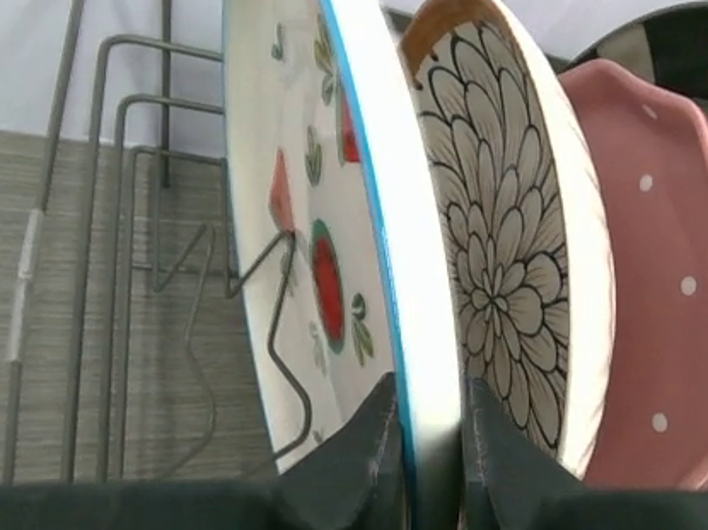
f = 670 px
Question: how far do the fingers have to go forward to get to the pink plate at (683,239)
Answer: 2.6 inches

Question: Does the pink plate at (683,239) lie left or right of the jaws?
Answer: Right

